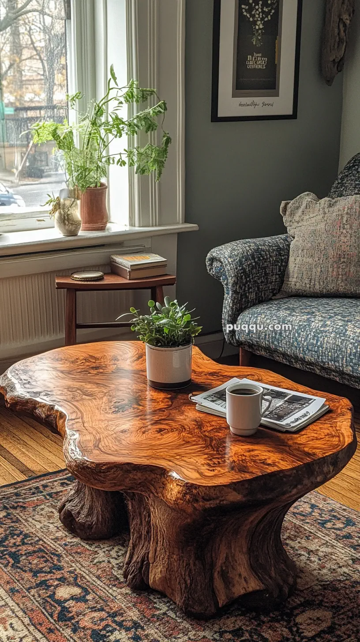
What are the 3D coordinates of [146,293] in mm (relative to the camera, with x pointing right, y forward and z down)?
(-162, 3330, -132)

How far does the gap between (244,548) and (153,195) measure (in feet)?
6.47

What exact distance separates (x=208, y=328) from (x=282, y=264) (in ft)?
2.33

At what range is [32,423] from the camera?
289cm

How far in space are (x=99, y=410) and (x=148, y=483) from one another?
32cm

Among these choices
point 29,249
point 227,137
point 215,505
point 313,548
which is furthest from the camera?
point 227,137

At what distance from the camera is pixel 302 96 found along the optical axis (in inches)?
146

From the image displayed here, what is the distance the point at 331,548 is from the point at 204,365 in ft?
2.13

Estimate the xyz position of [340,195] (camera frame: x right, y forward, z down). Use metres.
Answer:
(0.79, 3.35, -0.61)

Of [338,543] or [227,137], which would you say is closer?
[338,543]

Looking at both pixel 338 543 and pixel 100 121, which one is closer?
pixel 338 543

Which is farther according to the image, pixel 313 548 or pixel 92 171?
pixel 92 171

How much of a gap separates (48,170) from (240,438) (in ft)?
6.72

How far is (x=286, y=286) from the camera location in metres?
3.08

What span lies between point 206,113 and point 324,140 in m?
0.86

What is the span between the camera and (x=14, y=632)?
162cm

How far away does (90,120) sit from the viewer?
121 inches

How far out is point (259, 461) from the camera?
4.84 feet

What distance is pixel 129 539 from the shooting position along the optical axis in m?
2.01

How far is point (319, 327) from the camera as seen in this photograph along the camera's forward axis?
8.75 ft

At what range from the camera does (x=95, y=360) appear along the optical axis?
6.98ft

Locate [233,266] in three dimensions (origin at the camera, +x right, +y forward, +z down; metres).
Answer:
(0.23, 2.95, -0.24)

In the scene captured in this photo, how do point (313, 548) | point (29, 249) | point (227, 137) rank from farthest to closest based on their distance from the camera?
point (227, 137), point (29, 249), point (313, 548)
